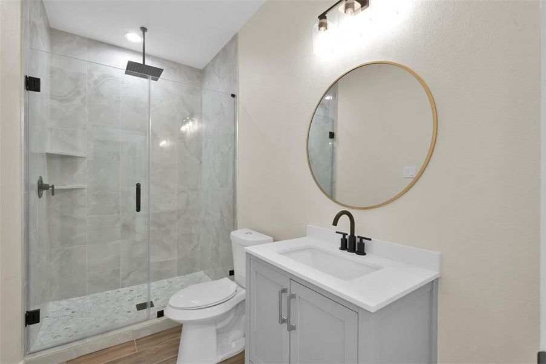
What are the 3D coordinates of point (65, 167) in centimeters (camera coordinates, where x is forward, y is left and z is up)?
(206, 168, 11)

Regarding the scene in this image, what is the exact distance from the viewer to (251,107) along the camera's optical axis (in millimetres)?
2234

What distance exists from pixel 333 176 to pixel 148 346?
1820mm

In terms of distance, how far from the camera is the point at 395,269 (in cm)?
106

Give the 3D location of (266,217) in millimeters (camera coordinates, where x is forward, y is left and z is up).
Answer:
(2027, 51, -282)

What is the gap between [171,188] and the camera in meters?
2.56

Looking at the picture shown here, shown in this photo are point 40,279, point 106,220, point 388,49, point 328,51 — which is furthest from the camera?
point 106,220

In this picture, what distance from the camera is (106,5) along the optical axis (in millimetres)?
2109

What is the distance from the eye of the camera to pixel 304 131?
166cm

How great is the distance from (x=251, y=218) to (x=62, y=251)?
1.58 metres

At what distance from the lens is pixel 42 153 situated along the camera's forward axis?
188 centimetres

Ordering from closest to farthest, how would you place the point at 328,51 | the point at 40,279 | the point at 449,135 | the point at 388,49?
the point at 449,135
the point at 388,49
the point at 328,51
the point at 40,279

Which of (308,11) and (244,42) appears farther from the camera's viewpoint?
(244,42)

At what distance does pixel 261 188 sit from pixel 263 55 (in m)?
1.08

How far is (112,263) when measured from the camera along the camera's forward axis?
2.27 m

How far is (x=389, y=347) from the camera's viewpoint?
0.87m

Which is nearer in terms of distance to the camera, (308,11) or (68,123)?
(308,11)

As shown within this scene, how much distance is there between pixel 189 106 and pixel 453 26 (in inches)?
90.9

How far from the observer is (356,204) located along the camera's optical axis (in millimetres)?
1341

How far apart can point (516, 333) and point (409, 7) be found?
1320mm

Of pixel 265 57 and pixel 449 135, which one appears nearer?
pixel 449 135

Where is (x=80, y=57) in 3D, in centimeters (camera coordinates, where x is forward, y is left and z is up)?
(255, 193, 124)

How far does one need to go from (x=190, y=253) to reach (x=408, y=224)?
7.45 ft
